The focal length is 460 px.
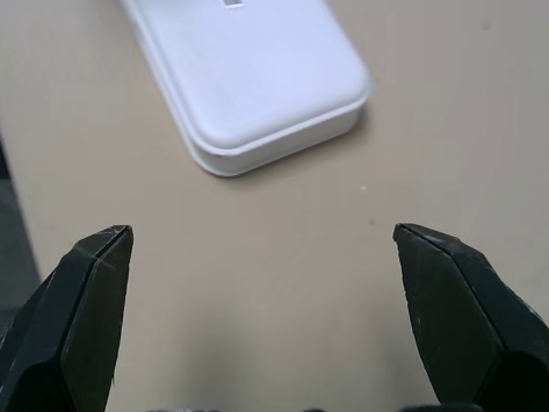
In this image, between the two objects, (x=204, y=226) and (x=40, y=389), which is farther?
(x=204, y=226)

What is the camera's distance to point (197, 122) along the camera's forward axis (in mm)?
199

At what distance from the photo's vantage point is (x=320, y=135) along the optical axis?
0.723 ft

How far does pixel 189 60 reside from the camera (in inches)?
8.14

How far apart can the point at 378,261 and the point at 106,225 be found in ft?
0.400

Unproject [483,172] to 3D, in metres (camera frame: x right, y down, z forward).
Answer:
(0.100, -0.016, 0.230)

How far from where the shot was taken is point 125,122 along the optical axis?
0.216 m

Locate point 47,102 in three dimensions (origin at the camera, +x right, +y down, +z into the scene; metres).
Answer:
(-0.111, -0.051, 0.214)

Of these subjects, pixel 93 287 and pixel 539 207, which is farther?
pixel 539 207

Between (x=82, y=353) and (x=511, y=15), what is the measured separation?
28.6 cm

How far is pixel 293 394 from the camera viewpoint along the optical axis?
0.595 feet

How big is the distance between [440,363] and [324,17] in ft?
0.588

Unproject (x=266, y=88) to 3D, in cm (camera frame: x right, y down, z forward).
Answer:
(-0.4, -5.2, 20.6)

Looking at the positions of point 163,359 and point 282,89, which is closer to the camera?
point 163,359

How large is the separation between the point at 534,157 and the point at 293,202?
123 mm

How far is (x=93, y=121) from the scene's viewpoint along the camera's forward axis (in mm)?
214

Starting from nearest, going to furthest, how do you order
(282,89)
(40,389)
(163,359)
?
(40,389)
(163,359)
(282,89)

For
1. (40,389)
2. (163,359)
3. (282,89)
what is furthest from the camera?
(282,89)

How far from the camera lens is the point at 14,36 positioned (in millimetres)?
225

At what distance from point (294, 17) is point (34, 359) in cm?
19.9

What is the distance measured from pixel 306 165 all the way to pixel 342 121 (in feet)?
0.087

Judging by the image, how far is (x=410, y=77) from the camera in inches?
9.69

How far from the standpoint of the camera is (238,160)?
207mm
